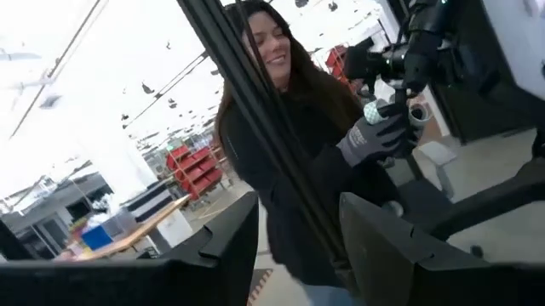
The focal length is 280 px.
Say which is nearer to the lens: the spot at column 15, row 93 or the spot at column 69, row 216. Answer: the spot at column 15, row 93
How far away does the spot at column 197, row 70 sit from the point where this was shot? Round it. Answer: 13 ft
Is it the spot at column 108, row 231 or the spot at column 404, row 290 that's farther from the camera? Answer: the spot at column 108, row 231
